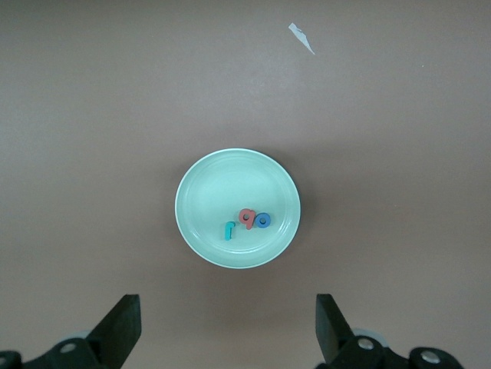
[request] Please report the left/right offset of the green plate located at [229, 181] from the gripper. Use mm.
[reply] Left 20 millimeters.
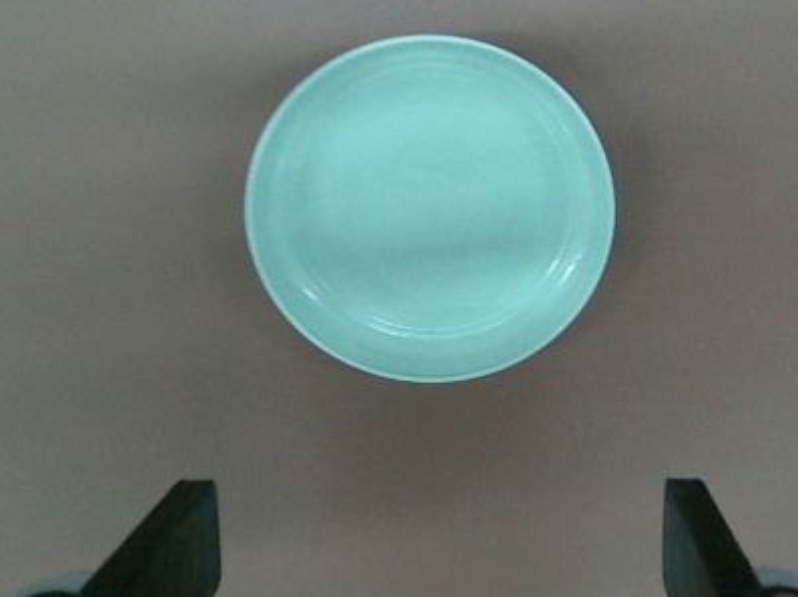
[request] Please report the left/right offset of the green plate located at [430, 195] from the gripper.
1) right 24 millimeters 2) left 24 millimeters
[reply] 2) left 24 millimeters
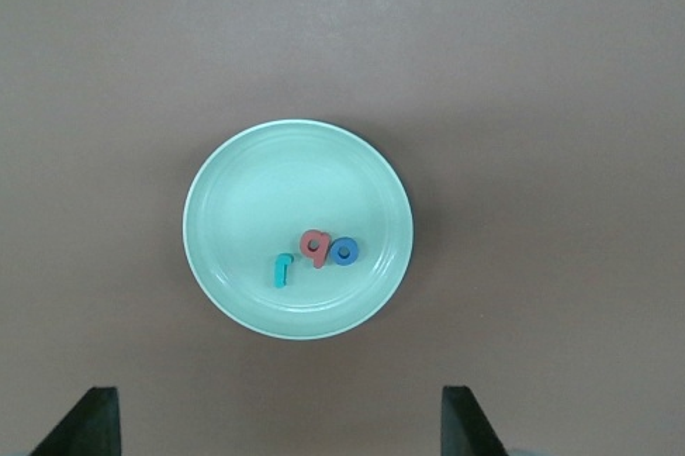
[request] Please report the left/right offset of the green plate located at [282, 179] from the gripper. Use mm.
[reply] Left 20 millimeters.
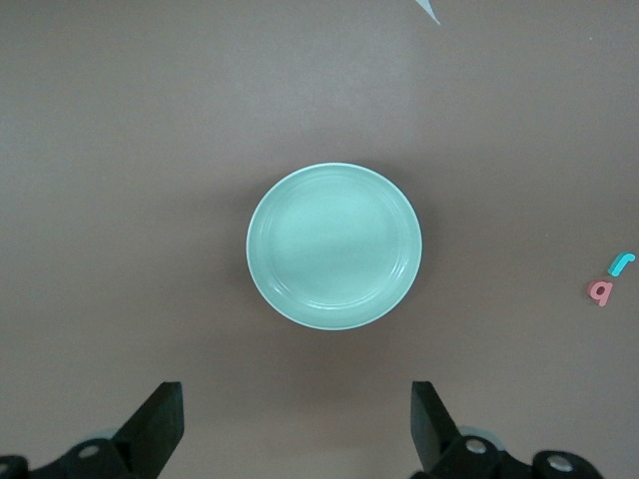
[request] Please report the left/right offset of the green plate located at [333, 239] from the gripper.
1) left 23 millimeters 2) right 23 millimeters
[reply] 2) right 23 millimeters
